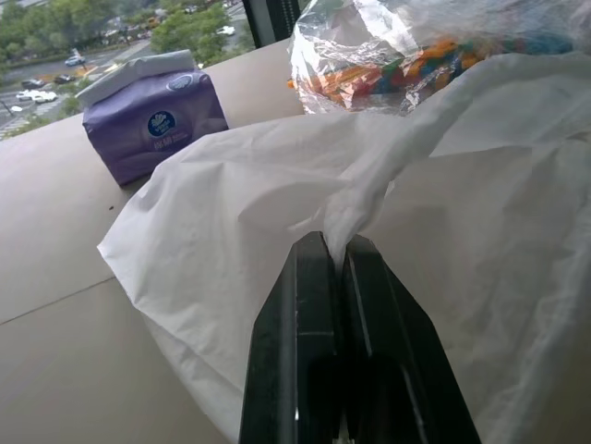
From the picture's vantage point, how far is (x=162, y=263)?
0.122 metres

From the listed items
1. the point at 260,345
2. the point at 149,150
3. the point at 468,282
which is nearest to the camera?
the point at 260,345

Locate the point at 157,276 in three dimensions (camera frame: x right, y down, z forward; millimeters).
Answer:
(-46, 17, 121)

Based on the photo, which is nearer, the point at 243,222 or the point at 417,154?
the point at 417,154

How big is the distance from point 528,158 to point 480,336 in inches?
2.15

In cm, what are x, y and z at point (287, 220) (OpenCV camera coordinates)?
(-0.2, -0.1, 11.4)

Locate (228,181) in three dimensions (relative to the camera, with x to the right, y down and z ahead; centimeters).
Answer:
(-2.3, -1.5, 12.8)

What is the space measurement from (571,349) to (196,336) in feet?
0.319

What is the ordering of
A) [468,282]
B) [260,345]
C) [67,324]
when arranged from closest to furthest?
[260,345]
[468,282]
[67,324]

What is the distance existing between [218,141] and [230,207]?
0.135ft

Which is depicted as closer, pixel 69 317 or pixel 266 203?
pixel 266 203

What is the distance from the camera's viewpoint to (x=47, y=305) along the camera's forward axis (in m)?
0.229

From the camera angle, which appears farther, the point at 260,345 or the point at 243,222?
the point at 243,222

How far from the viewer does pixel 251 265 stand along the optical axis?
4.37 inches

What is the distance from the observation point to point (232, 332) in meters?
0.103

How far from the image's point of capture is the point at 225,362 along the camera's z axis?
0.327ft

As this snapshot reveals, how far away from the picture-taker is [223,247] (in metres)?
0.117

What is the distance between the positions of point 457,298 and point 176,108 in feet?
0.893

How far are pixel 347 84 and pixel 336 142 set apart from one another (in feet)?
0.625

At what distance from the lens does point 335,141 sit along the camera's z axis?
13.4 cm

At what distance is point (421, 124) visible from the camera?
0.079 metres

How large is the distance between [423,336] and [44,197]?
1.256 ft

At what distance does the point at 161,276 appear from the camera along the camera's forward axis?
4.73 inches
